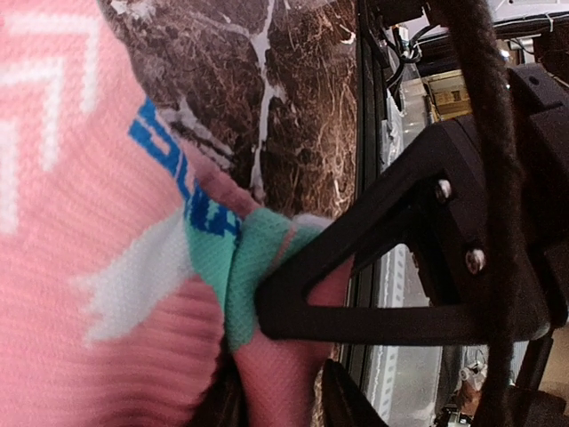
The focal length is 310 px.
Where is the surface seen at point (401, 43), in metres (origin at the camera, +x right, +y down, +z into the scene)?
(0.174, -0.240, 0.357)

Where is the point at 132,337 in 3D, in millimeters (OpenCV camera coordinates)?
(-35, 30, 65)

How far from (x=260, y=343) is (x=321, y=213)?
0.096 metres

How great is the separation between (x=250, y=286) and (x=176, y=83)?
0.072 meters

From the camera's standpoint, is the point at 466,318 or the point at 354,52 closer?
the point at 466,318

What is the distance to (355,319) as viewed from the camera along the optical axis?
0.074 metres

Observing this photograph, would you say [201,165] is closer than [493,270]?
No

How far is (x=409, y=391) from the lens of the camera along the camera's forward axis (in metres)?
0.301

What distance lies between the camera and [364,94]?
0.258 m

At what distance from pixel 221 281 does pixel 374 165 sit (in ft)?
0.660

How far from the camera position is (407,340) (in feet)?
0.220

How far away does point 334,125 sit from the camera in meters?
0.193

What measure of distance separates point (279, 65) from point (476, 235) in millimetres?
126

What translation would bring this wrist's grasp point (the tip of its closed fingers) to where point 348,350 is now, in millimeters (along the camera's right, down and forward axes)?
(43, 35, 89)

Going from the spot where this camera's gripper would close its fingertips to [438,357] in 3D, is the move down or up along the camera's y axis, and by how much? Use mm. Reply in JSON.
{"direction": "down", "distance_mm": 226}

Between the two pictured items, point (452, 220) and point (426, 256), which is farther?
point (426, 256)

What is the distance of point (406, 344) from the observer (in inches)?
2.67

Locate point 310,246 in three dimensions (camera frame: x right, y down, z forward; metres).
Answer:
(0.009, 0.009, 0.085)

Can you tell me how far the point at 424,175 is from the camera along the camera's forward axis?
0.077 m

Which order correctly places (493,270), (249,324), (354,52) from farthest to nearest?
(354,52)
(249,324)
(493,270)

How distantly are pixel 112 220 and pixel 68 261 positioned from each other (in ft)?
0.043

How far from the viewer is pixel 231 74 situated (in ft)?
0.384

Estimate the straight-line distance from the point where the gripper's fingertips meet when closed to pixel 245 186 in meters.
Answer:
0.070

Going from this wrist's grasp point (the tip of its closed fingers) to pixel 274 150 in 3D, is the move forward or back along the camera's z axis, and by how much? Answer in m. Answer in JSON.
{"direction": "forward", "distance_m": 0.045}

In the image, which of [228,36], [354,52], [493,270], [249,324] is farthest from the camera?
[354,52]

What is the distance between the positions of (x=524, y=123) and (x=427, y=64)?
707 mm

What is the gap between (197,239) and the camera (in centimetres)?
8.0
